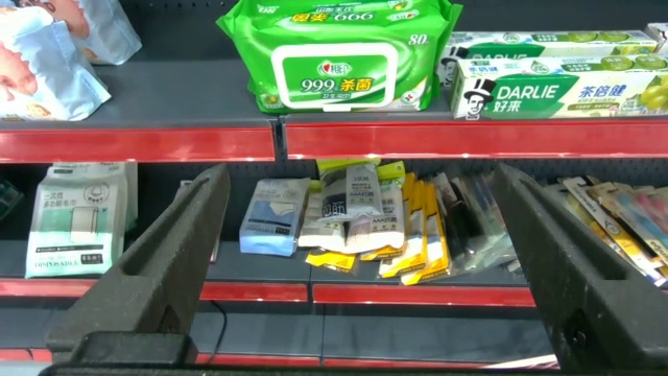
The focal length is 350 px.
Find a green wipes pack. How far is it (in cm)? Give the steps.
Position in the image: (339, 57)
Opposite edges: (241, 56), (435, 56)
Apparent size = 435 − 241 = 194 px
True size ≈ 18.2 cm
Distance from the camera = focal length × true size ÷ apparent size = 350 × 18.2 ÷ 194 = 32.8 cm
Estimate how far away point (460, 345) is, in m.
0.945
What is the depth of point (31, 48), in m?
0.367
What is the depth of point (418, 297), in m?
0.695
